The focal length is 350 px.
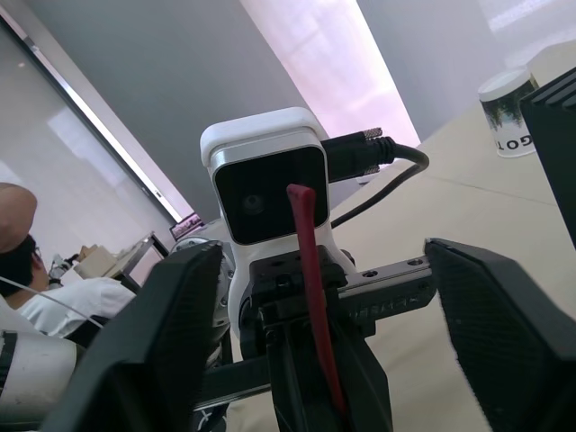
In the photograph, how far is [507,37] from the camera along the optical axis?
0.800 m

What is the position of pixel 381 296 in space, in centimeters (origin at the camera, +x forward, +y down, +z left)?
(14.4, 3.3, -3.8)

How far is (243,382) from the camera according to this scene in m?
0.143

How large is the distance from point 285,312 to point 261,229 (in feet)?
0.112

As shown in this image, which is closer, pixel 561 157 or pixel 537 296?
pixel 537 296

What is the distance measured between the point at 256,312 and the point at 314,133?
0.078 metres

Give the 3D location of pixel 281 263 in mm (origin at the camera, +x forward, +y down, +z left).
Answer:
(152, 21, 3)

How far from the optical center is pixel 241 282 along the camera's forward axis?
160 millimetres

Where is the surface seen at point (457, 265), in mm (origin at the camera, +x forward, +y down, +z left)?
(85, 12, -40)

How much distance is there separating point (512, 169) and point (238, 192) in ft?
1.348

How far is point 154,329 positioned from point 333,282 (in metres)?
0.093

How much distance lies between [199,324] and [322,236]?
9.2 cm

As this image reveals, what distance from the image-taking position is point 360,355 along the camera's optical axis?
4.66 inches

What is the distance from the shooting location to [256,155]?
0.130 metres

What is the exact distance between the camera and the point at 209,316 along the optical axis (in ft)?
0.300

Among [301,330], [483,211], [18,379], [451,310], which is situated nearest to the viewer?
[451,310]

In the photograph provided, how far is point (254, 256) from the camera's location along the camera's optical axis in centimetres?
15.8

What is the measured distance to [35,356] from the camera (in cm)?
28.0

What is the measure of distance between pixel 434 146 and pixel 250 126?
1.863 ft

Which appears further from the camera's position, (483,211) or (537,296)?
(483,211)

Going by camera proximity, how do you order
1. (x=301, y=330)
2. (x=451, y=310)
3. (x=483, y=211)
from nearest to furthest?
(x=451, y=310) < (x=301, y=330) < (x=483, y=211)

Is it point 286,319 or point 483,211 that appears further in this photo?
point 483,211

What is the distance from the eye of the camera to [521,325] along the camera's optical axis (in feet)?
0.211
